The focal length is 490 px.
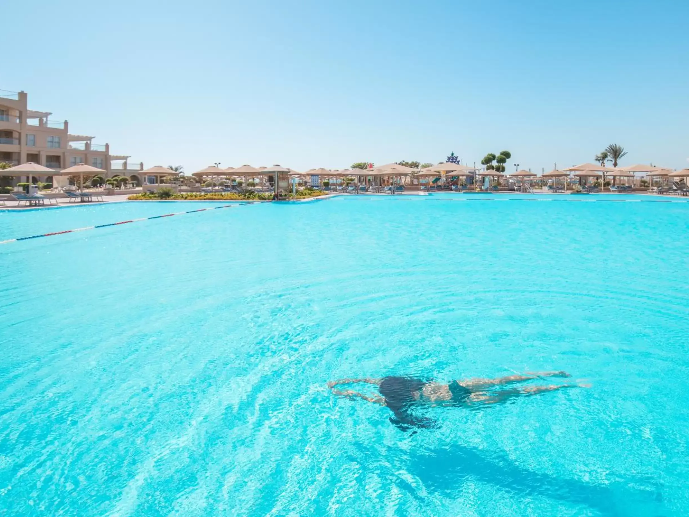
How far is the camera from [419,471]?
306 centimetres

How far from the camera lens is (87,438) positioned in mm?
3411

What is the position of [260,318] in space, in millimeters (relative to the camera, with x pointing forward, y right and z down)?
(6171, -1065, 767)

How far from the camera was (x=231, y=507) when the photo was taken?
272cm

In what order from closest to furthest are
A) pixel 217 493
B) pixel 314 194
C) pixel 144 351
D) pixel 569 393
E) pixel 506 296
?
pixel 217 493
pixel 569 393
pixel 144 351
pixel 506 296
pixel 314 194

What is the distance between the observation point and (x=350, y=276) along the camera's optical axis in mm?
8682

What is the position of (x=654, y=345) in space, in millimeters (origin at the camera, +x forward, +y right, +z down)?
(5265, 3413, 959)

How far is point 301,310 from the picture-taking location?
654 centimetres

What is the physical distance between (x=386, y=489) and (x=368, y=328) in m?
2.95

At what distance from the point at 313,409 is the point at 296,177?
5083 cm

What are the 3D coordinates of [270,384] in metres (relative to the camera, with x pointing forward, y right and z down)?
(4.30, -0.65, 1.12)

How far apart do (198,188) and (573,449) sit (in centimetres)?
3667

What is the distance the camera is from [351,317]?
6.22 metres

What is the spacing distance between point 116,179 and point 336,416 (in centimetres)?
4085

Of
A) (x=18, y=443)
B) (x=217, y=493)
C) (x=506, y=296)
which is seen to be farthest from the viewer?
(x=506, y=296)

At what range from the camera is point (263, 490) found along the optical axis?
287 cm

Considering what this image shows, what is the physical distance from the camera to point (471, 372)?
4.60m

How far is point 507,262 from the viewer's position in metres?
10.2

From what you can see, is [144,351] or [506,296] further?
[506,296]

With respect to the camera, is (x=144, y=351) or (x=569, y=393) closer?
(x=569, y=393)

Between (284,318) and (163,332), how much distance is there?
144cm

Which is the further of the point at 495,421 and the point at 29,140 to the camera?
the point at 29,140

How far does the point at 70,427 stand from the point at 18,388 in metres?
1.02
